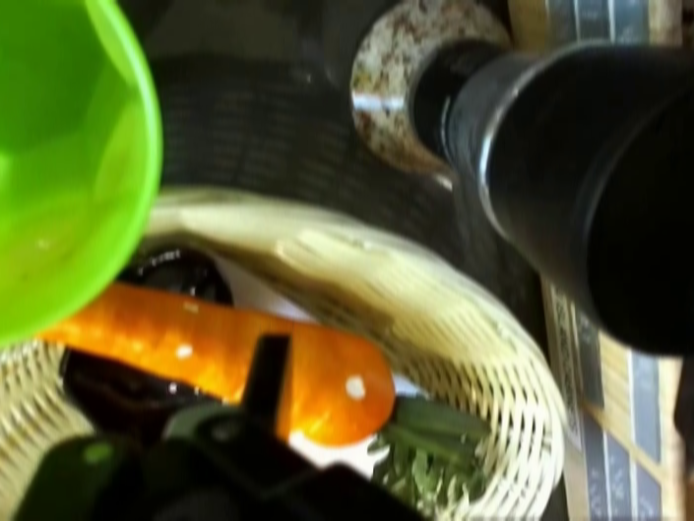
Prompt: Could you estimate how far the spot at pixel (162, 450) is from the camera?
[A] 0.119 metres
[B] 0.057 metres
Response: [A] 0.119 metres

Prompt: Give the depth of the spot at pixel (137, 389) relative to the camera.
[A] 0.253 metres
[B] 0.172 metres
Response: [A] 0.253 metres

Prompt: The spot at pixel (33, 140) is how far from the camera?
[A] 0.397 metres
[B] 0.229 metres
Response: [B] 0.229 metres

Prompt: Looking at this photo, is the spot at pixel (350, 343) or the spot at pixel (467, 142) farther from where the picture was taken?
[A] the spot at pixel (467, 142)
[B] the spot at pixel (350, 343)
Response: [B] the spot at pixel (350, 343)

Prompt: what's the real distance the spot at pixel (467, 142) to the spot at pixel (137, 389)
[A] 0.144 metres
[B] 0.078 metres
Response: [A] 0.144 metres

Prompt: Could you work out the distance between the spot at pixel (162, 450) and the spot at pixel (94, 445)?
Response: 0.014 metres

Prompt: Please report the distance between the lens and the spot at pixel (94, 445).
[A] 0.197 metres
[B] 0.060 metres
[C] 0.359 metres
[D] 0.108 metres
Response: [D] 0.108 metres

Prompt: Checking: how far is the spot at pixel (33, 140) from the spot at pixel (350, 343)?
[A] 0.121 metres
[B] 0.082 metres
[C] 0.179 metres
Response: [A] 0.121 metres

